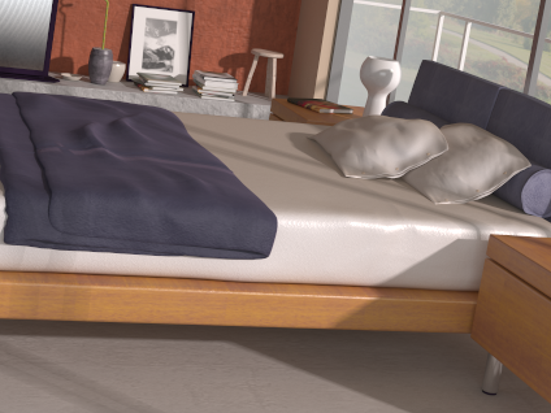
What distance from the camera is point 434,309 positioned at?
408 cm

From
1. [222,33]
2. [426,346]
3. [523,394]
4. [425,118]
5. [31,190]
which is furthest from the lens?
[222,33]

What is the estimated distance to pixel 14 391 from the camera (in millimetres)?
3557

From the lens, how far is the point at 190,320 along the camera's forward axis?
150 inches

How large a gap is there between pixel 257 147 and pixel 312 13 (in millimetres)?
3585

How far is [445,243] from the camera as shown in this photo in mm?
4091

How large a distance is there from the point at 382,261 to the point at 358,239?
0.43 feet

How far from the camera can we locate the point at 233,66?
8.55m

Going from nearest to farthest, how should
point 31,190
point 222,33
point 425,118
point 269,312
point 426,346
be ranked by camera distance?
point 31,190, point 269,312, point 426,346, point 425,118, point 222,33

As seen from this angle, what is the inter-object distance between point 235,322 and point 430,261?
2.44ft

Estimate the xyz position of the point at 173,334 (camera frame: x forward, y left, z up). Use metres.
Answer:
(4.23, 0.37, -0.47)

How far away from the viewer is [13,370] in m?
3.71

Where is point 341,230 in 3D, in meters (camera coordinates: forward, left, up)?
(3.96, -0.23, -0.08)

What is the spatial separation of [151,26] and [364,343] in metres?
4.41

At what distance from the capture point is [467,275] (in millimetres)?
4155

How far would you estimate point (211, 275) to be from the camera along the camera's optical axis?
3.87 m

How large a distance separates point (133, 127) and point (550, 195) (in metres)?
1.70

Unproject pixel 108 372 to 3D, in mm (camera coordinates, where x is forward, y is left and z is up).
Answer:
(3808, 547, -542)

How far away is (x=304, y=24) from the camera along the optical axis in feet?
27.8

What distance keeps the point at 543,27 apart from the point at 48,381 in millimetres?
3085

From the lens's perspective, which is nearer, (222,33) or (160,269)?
(160,269)

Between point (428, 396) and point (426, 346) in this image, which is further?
point (426, 346)

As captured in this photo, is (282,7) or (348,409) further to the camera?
(282,7)
